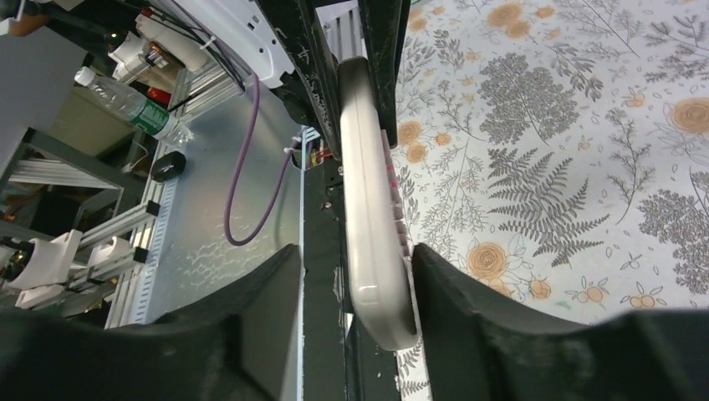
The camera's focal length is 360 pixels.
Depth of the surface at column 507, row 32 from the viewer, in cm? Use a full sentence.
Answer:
In camera coordinates, the surface at column 507, row 32 has a depth of 49.5cm.
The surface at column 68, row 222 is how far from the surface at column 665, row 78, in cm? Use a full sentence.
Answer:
The direct distance between the surface at column 665, row 78 and the surface at column 68, row 222 works out to 290.8cm.
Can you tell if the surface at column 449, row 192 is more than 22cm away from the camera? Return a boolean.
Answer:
true
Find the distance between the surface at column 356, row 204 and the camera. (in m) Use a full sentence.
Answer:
The estimated depth of the surface at column 356, row 204 from the camera is 0.122m.
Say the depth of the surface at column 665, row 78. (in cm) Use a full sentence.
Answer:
The surface at column 665, row 78 sits 36.5cm from the camera.
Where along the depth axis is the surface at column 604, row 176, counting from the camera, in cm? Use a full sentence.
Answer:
From the lens, the surface at column 604, row 176 is about 35.4cm away.
